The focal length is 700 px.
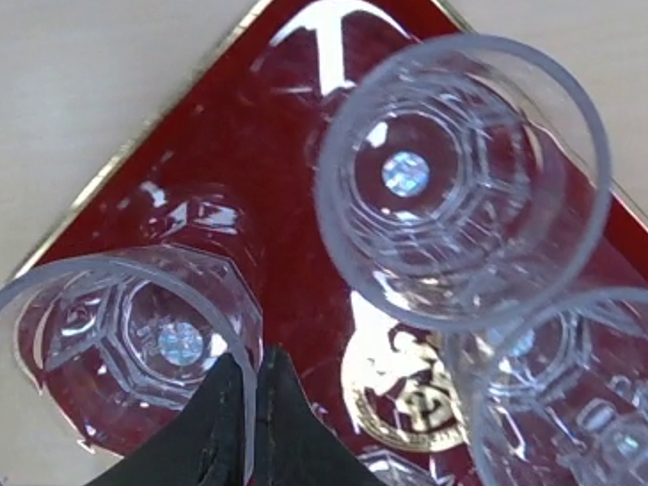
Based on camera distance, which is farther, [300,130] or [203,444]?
[300,130]

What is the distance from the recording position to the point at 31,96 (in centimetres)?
21.3

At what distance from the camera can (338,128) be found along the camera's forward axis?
19.9 cm

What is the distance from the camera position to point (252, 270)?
0.226 metres

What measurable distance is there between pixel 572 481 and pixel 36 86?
0.197 metres

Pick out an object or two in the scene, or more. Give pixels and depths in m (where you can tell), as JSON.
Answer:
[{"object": "glass", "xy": [135, 352]}, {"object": "tray", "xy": [242, 130], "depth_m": 0.217}]

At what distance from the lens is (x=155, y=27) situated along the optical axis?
0.213 meters

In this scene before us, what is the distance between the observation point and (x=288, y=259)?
0.742 ft

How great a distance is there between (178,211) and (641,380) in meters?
0.143

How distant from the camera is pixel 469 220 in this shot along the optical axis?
0.663 ft

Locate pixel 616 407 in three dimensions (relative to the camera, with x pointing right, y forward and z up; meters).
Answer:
(0.081, 0.197, -0.046)

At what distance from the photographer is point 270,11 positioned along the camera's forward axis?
207 millimetres

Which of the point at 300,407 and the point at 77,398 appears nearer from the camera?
the point at 300,407

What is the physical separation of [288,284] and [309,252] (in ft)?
0.041

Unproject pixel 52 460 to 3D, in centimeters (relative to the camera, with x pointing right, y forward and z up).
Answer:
(-9.6, 23.8, -7.7)

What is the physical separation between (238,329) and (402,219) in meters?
0.060

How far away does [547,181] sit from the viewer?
0.195m
